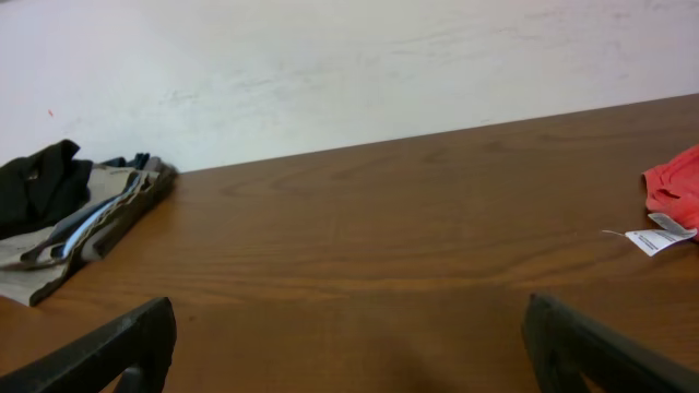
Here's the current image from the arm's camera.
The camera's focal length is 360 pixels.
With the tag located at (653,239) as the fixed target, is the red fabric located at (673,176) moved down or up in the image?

down

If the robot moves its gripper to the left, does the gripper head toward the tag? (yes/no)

no

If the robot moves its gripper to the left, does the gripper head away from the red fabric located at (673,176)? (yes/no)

yes

